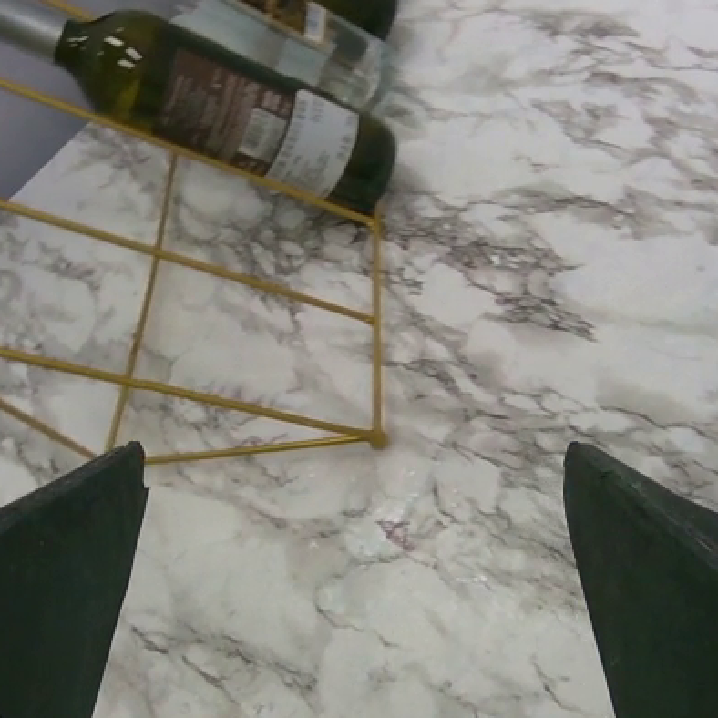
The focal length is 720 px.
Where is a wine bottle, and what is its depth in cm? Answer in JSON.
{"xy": [148, 73], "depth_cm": 42.8}
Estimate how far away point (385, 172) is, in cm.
50.3
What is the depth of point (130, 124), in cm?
43.6
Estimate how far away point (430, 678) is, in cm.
37.6
